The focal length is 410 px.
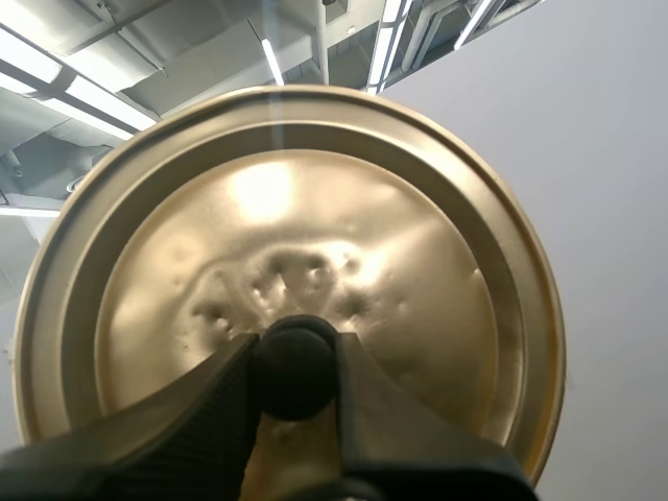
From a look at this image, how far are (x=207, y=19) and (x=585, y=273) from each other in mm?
2950

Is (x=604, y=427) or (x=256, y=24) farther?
(x=256, y=24)

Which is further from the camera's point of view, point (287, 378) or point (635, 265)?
point (635, 265)

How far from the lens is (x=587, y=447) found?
1.397 ft

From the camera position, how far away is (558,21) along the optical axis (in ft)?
1.57

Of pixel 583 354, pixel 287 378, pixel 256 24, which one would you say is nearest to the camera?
pixel 287 378

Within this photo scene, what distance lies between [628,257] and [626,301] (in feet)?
0.15

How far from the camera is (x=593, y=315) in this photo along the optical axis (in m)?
0.42

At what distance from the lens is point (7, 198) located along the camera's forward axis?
112.37 inches

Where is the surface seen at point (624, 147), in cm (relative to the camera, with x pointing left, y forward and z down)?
(-31.3, 44.4, -11.3)

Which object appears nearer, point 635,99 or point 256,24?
point 635,99

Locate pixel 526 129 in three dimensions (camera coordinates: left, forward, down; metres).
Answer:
(-0.217, 0.473, -0.140)

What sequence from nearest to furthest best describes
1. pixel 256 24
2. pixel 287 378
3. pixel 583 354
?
pixel 287 378 → pixel 583 354 → pixel 256 24

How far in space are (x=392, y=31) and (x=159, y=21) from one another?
151.4 centimetres

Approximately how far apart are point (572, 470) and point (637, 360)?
135mm

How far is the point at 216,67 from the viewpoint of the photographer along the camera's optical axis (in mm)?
3060

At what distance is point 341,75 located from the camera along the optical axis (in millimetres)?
3830

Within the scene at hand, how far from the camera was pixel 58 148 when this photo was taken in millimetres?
3085

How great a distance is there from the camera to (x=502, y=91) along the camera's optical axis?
1.588ft

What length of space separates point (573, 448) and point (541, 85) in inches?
16.10

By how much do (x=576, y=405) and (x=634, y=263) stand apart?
16.2 centimetres

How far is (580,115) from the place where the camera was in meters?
0.46

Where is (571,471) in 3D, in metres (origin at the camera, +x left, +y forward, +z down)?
(-0.245, 0.428, 0.237)
